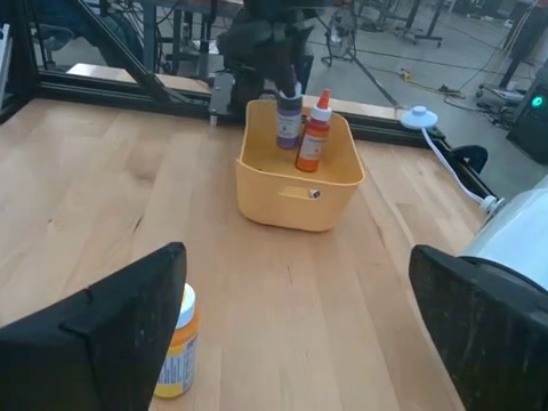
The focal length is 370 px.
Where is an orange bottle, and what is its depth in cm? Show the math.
Location: (317, 123)
Endpoints: (305, 171), (327, 89)
Size in pixels = sqrt((327 - 305)^2 + (171 - 89)^2) = 85 px
Real size ≈ 11.4 cm
Depth = focal length * real size / size in pixels = 370 * 11.4 / 85 = 49.6 cm
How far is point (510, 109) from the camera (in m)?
3.194
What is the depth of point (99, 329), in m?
0.063
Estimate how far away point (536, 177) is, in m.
2.473
